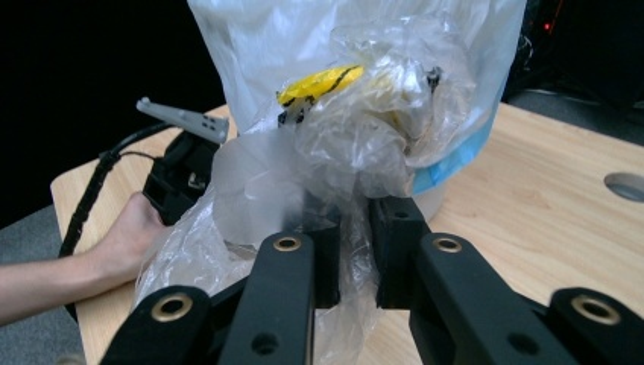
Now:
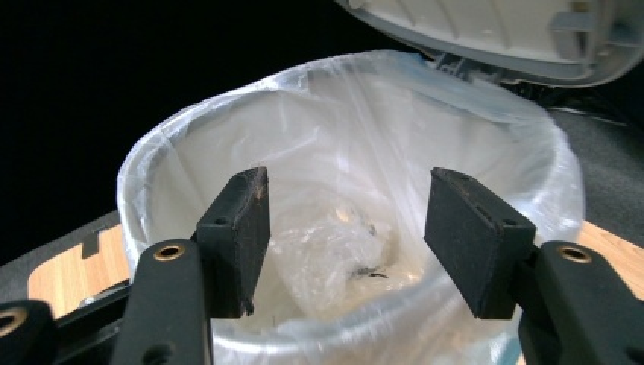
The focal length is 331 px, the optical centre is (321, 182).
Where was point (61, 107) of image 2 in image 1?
[59, 74]
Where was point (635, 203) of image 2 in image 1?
hidden
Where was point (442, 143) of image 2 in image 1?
out of view
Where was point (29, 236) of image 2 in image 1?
[23, 208]
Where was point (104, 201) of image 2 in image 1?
hidden
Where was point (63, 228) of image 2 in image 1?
hidden
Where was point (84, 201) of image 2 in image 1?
hidden
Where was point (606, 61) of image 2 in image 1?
out of view
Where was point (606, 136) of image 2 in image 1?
[577, 112]
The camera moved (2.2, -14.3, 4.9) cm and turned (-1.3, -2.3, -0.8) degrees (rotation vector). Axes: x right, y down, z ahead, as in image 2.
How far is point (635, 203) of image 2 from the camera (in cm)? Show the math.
Same point in image 1: hidden, so can't triangulate
Estimated depth ≈ 115.7 cm
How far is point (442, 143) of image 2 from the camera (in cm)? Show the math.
Same point in image 1: out of view, so can't triangulate
Estimated depth ≈ 22.4 cm
